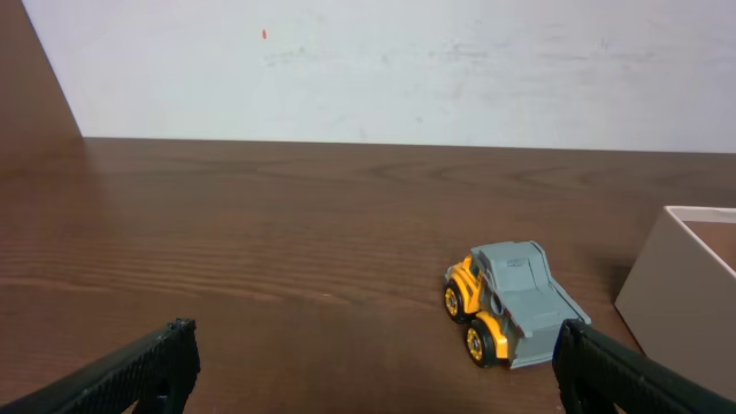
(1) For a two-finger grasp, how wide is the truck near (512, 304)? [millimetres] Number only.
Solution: 77
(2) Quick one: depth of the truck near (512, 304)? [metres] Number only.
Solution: 0.243
